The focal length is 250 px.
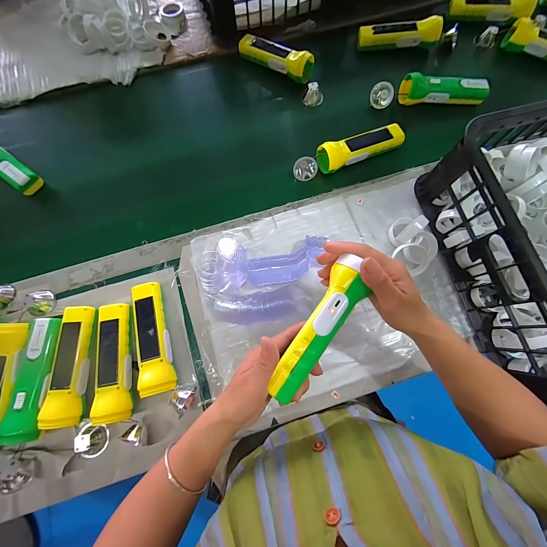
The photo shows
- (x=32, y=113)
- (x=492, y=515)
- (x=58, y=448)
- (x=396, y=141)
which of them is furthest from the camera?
(x=32, y=113)

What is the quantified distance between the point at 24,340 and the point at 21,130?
18.11 inches

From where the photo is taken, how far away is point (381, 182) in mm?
476

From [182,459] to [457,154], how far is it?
1.686 ft

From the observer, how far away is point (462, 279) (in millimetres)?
420

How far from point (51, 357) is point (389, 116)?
759mm

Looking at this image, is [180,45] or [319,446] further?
[180,45]

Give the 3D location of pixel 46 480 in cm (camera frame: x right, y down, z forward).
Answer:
(-31.5, 28.7, 35.4)

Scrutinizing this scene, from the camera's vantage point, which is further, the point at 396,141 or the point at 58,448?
the point at 396,141

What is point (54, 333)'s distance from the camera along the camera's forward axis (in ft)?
1.267

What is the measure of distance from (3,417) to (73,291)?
18.8 centimetres

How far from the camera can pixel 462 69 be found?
2.022 feet

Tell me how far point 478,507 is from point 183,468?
0.251m

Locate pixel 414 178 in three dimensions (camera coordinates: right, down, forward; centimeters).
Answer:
(26.2, -17.7, 47.2)

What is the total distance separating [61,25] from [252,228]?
659 mm

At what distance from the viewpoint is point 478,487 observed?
0.204 m

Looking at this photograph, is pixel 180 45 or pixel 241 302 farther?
pixel 180 45

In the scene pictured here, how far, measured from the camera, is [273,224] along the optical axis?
0.455 metres

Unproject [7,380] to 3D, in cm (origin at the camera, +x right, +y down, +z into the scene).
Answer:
(-37.6, 15.2, 36.0)

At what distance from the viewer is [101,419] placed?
33.8 cm

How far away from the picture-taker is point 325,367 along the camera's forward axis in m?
0.395

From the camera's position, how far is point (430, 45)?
558mm

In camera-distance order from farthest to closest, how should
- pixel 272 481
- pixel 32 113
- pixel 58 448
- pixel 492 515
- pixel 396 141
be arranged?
pixel 32 113 > pixel 396 141 > pixel 58 448 > pixel 272 481 > pixel 492 515
